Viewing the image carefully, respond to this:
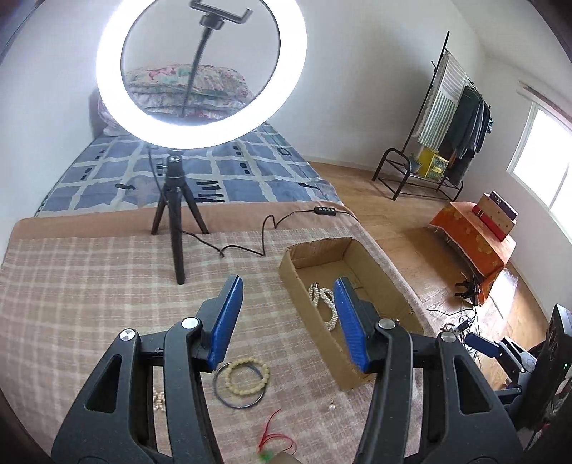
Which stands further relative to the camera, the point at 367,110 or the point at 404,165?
the point at 404,165

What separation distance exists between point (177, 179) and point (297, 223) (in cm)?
32.1

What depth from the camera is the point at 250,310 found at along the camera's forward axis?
331mm

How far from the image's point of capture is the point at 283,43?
191 mm

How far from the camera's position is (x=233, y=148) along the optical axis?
859mm

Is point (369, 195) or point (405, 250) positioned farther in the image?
point (369, 195)

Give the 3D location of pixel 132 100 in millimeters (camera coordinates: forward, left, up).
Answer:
(185, 187, 151)

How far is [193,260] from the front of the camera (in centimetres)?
37.2

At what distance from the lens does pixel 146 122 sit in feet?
0.688

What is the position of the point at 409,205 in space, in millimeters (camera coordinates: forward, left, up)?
(1768, -1103, 183)

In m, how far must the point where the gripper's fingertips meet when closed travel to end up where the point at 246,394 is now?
0.216

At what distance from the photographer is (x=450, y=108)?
4.633 ft

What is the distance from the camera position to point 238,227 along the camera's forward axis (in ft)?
1.552

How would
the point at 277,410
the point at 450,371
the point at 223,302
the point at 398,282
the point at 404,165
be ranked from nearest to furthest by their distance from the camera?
the point at 450,371 → the point at 223,302 → the point at 277,410 → the point at 398,282 → the point at 404,165

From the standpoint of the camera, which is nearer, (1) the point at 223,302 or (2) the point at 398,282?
(1) the point at 223,302

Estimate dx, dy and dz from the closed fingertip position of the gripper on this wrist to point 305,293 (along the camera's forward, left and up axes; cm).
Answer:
(18.2, -2.7, -6.6)

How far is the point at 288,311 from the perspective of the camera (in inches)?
13.65

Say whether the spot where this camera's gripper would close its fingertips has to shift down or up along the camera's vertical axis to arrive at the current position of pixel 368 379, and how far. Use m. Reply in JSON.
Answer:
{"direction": "down", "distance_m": 0.167}

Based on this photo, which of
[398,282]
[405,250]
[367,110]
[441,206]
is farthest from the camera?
[441,206]

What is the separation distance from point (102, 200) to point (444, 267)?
171.8 cm

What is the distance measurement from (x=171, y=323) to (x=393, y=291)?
0.381 meters

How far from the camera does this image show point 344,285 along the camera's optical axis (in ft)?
0.350

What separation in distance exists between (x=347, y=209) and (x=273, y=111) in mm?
472

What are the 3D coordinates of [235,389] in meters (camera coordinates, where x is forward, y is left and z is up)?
(0.223, 0.067, -0.215)

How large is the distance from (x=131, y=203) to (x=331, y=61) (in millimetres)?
1592

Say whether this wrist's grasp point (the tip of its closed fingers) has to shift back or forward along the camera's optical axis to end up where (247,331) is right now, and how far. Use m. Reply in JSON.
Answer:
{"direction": "forward", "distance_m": 0.170}

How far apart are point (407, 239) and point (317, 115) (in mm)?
1134
